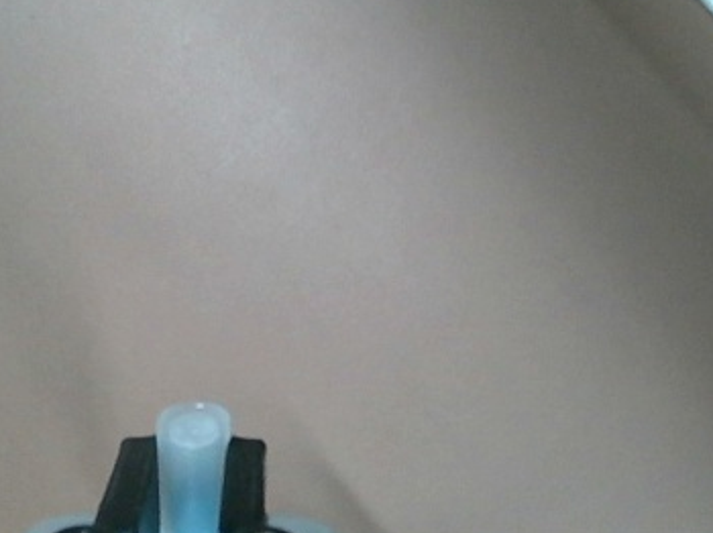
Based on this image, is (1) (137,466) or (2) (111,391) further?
(2) (111,391)

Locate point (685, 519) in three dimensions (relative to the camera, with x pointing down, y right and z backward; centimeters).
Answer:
(10.8, 13.9, -36.8)

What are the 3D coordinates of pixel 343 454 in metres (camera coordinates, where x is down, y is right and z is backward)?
(0.085, -0.007, -0.369)

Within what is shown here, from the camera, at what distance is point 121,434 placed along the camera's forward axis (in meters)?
0.368

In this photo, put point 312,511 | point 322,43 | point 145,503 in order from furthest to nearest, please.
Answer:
point 322,43, point 312,511, point 145,503

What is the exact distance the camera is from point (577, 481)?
0.369m

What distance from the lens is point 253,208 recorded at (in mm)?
381

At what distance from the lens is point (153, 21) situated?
0.391 meters

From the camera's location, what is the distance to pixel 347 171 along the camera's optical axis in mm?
383

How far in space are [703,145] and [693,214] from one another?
0.110 ft

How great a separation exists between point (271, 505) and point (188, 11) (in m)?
0.247

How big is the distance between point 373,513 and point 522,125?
194mm

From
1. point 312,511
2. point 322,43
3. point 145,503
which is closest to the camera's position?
point 145,503

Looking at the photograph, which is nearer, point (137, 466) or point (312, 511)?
point (137, 466)

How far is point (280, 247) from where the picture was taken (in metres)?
0.379

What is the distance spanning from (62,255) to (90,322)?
1.45 inches

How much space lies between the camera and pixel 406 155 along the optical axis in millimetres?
384

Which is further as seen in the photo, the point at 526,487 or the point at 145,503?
the point at 526,487

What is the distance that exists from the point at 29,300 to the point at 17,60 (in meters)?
0.127

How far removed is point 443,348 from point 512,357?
31mm

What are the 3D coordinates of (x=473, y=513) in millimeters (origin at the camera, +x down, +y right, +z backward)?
(109, 50, -367)

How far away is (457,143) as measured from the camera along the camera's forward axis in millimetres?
385

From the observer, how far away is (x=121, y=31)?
0.391m
